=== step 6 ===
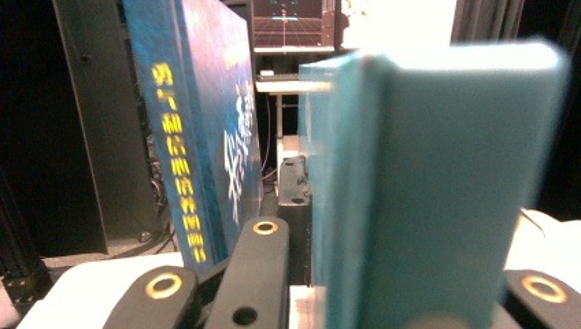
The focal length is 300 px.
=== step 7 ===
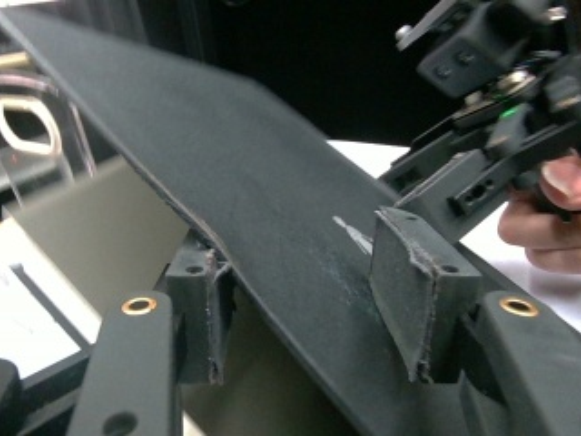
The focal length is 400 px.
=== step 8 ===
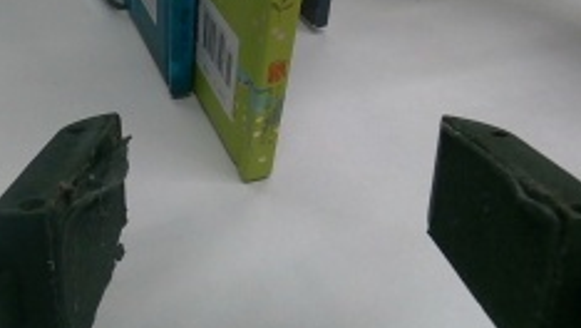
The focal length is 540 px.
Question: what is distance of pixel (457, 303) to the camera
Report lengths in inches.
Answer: 6.7 inches

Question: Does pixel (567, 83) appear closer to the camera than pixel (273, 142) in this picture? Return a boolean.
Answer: False

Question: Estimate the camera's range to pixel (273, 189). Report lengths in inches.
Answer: 7.5 inches

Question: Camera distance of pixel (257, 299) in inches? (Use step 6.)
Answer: 2.3 inches

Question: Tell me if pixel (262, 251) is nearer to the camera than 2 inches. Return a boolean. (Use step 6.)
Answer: False

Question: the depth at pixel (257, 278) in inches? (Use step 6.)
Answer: 2.5 inches

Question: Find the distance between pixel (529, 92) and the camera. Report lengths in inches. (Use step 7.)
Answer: 8.4 inches

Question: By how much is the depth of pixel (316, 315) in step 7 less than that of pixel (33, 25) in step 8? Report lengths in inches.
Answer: 5.7 inches

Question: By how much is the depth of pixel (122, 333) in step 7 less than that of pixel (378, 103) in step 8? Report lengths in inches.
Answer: 7.0 inches

